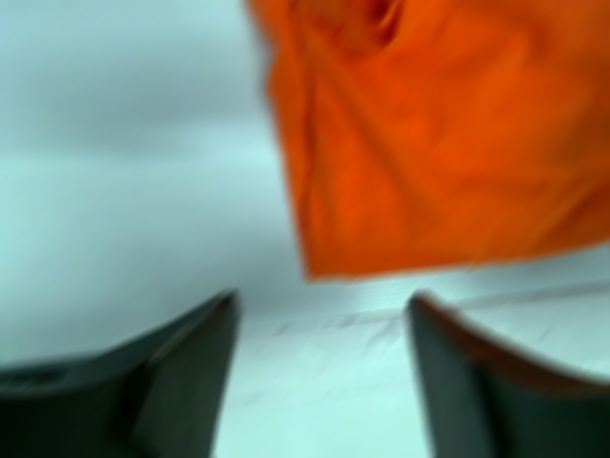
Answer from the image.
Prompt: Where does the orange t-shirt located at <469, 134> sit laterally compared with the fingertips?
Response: right 7 cm

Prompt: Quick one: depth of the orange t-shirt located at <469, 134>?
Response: roughly 20 cm

